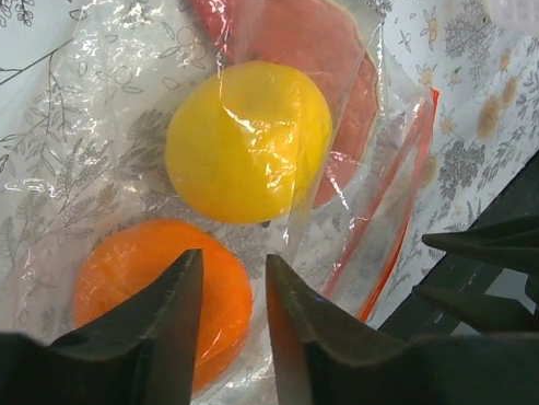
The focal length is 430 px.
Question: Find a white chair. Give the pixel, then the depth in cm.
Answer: I don't see the white chair anywhere in the frame.

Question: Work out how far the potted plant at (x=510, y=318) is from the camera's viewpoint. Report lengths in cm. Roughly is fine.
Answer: I don't see any potted plant in this image.

